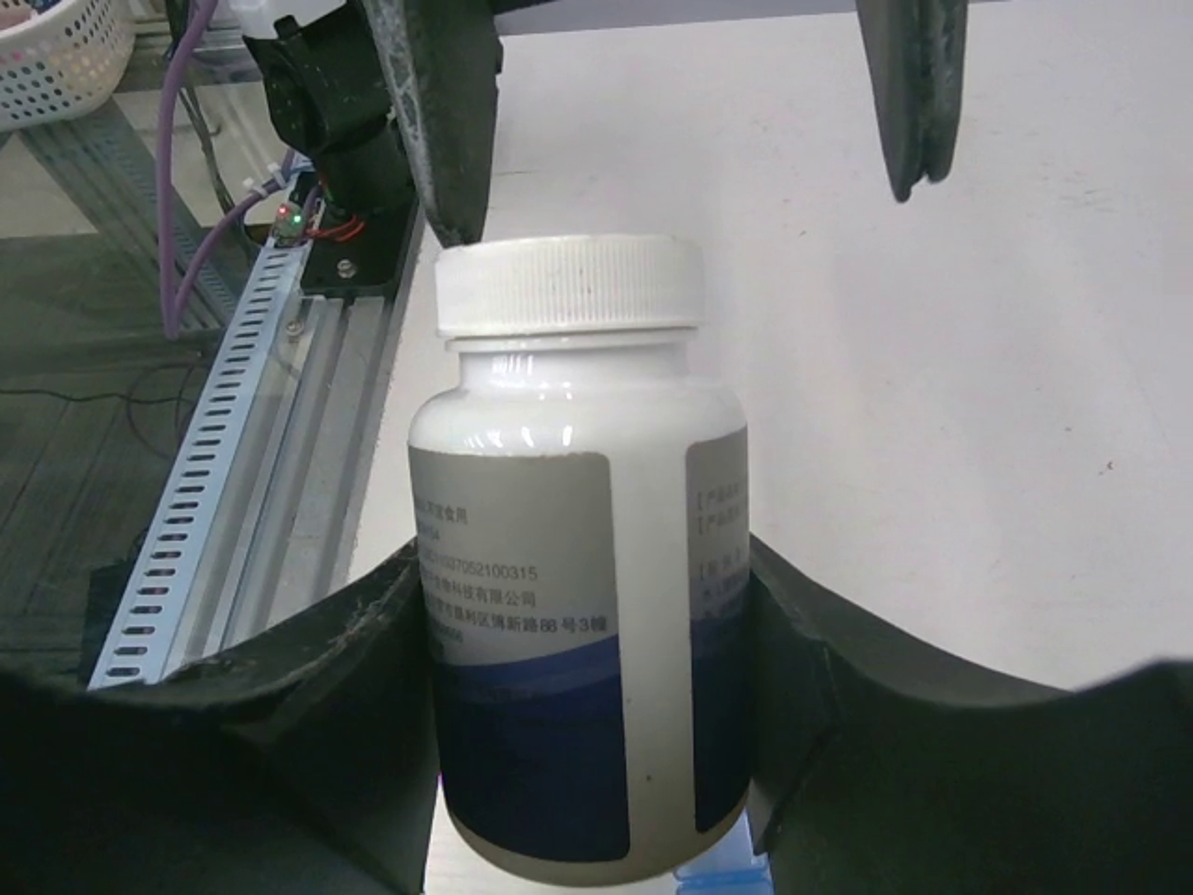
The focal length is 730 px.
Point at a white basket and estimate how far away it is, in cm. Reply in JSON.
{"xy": [64, 60], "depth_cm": 64.6}
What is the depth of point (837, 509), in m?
0.385
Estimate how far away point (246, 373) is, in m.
0.477
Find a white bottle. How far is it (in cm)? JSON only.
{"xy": [578, 474], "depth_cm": 8.6}
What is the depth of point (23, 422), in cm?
132.7
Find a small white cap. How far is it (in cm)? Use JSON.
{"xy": [552, 284], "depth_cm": 8.7}
